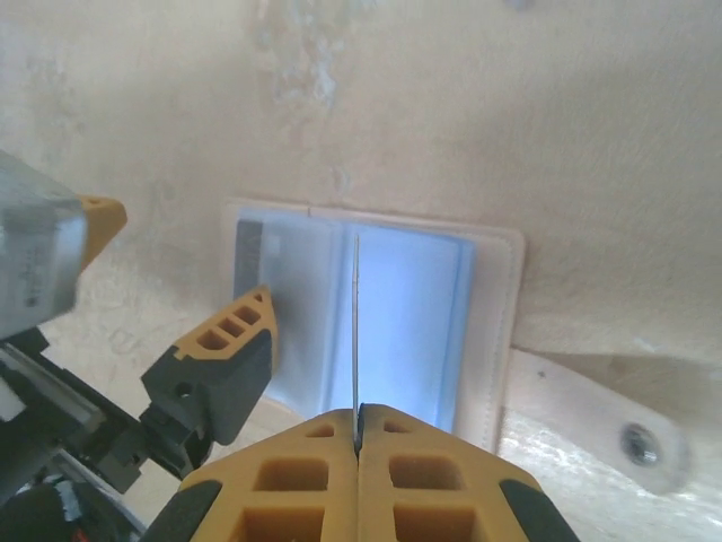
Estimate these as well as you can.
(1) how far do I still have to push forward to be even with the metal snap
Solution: Roughly 2.9 centimeters.
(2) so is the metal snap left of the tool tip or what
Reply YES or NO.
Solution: NO.
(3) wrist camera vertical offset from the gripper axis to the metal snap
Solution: Down 3.7 centimeters.
